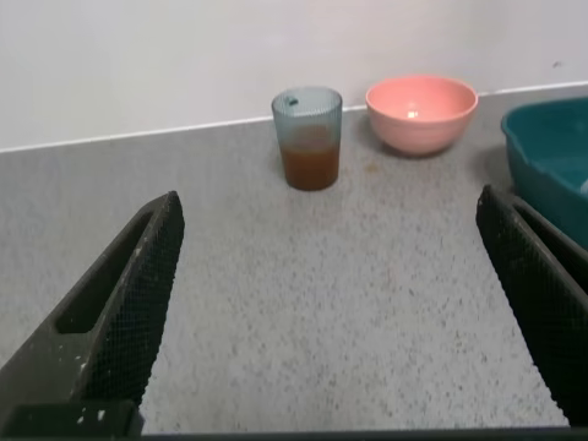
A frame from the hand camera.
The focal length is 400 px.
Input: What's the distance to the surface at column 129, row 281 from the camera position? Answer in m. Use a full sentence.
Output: Looking through the camera, the surface at column 129, row 281 is about 0.084 metres away.
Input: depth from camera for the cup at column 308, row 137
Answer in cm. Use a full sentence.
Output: The depth of the cup at column 308, row 137 is 45.4 centimetres.
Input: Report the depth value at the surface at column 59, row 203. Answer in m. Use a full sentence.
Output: In camera coordinates, the surface at column 59, row 203 has a depth of 0.543 metres.
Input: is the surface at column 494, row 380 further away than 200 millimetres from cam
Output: yes
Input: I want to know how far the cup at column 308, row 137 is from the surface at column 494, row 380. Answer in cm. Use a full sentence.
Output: Between the cup at column 308, row 137 and the surface at column 494, row 380, the distance is 30.0 centimetres.
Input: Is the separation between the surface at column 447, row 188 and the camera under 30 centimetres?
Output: no
